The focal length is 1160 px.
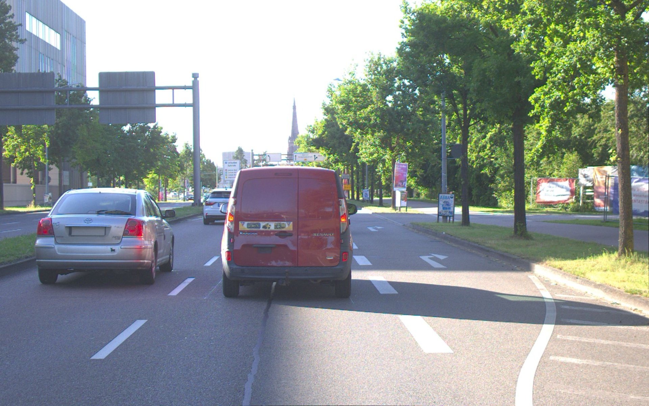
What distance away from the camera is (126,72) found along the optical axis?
6714 cm

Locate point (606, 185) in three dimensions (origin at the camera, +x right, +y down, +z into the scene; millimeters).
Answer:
(16001, -733, 65267)

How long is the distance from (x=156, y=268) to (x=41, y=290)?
166cm

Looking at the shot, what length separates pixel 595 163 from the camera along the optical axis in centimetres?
6913

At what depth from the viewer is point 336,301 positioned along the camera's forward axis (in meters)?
15.3

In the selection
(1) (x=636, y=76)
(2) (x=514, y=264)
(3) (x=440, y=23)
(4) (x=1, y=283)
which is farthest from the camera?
(3) (x=440, y=23)

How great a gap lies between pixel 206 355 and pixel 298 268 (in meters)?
4.52

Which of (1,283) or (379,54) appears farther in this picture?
(379,54)

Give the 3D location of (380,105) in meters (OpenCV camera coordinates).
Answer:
(3.35, -5.34, 66.83)

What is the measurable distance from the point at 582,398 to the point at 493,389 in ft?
2.29

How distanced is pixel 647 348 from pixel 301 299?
5.65 m

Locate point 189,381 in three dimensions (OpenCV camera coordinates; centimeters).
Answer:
(-103, 141, 900)

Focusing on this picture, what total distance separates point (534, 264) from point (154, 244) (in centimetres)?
818

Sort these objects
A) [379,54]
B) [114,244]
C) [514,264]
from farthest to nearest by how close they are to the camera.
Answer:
1. [379,54]
2. [514,264]
3. [114,244]

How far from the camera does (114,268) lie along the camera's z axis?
16.2 metres

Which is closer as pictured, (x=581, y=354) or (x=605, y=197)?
(x=581, y=354)

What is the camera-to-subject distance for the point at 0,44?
237 feet

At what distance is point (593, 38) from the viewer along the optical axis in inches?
851

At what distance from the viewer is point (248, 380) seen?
29.7ft

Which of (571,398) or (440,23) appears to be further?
(440,23)

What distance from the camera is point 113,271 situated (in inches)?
642

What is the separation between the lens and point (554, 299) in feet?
51.4

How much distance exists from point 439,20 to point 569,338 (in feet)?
64.8
